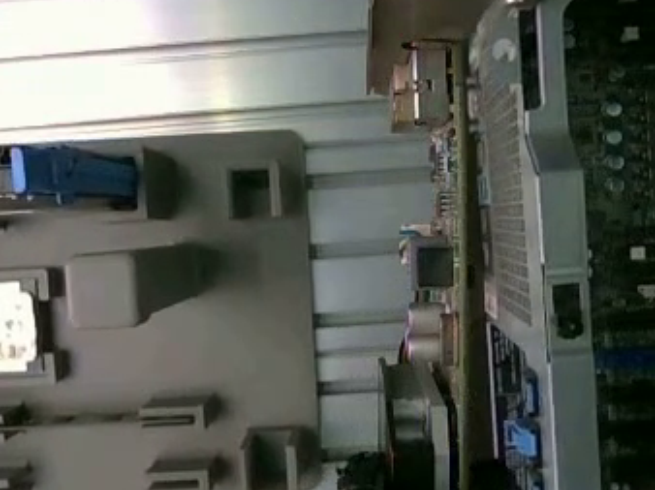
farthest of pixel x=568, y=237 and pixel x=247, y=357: pixel x=247, y=357
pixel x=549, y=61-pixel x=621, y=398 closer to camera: pixel x=549, y=61
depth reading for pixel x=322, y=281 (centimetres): 44.1
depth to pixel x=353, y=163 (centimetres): 43.6
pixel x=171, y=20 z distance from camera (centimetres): 44.1
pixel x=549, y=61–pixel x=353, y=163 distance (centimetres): 17.3
